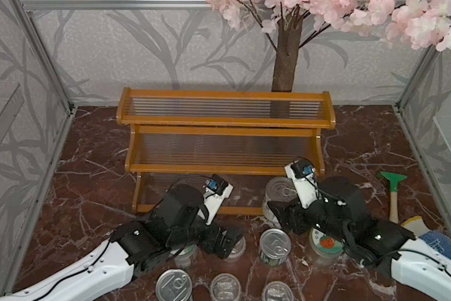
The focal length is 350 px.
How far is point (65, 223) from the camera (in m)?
0.95
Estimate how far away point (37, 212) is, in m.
1.00
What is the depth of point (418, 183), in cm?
103.8
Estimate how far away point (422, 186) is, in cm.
103.4
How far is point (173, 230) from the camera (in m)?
0.59
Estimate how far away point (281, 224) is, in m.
0.72
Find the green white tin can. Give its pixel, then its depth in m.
(174, 288), 0.735 m
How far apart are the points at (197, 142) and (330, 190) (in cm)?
58.7
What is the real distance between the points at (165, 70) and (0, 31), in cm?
46.8
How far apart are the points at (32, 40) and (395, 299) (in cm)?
118.4
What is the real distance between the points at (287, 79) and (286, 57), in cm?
7.2
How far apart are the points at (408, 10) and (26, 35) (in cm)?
97.8
